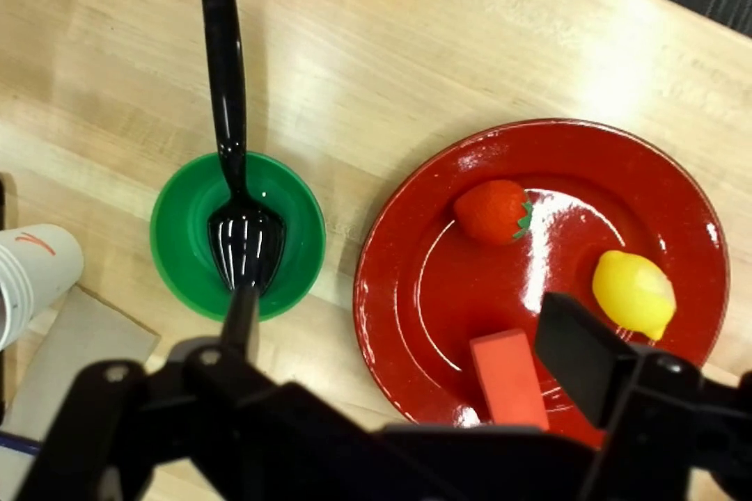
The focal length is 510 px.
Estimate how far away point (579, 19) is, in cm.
34.3
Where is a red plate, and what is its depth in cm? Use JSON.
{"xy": [447, 289], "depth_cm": 38.8}
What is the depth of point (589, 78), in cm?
35.2
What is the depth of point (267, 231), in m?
0.36
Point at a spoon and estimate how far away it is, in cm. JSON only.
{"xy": [246, 228], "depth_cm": 35.4}
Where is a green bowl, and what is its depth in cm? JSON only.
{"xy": [193, 195], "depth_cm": 36.5}
